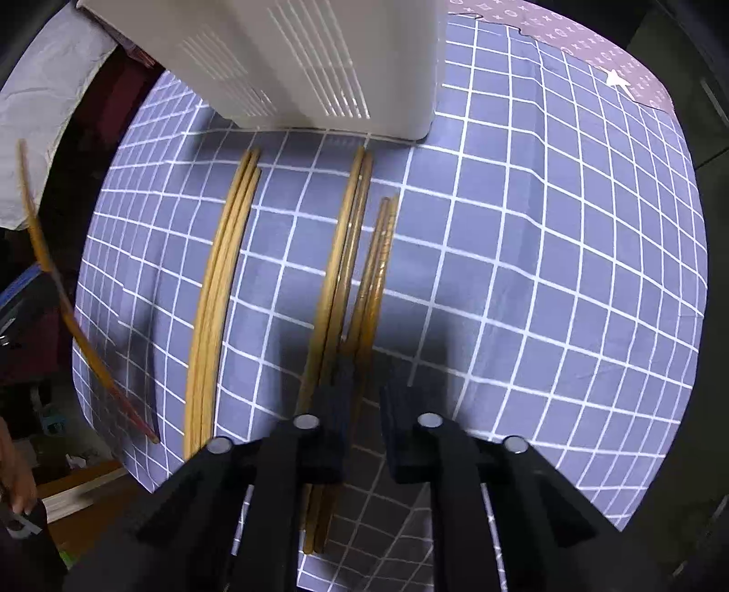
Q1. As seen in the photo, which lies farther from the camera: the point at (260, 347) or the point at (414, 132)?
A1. point at (260, 347)

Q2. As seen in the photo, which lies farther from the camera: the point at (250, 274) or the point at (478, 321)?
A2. point at (250, 274)

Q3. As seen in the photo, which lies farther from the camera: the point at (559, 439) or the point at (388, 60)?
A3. point at (559, 439)

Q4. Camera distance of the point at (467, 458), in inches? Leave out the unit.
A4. 2.5

